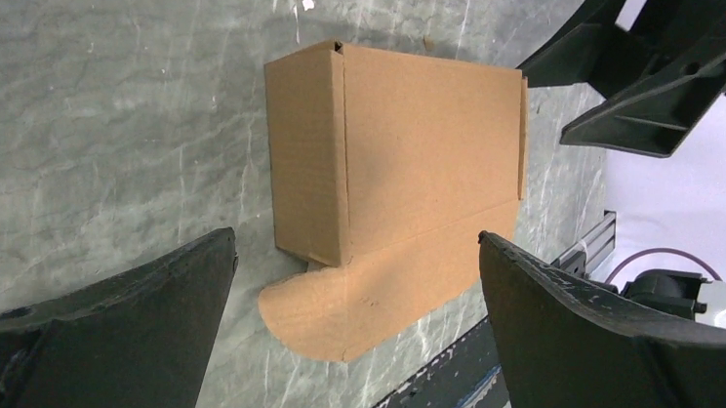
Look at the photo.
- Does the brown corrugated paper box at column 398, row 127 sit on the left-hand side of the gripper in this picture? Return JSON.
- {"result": false}
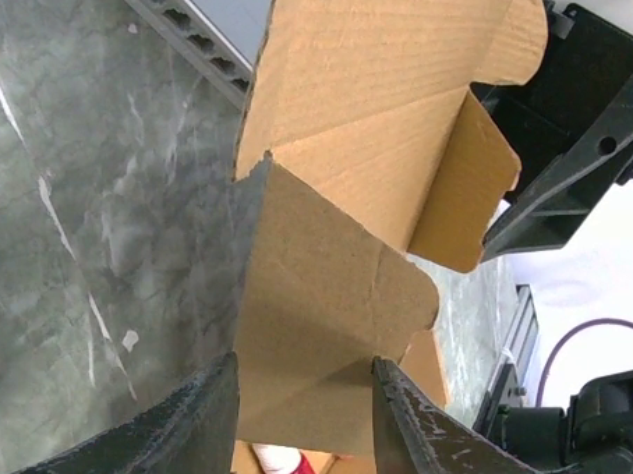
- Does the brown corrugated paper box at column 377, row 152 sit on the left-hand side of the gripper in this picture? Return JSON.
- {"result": false}
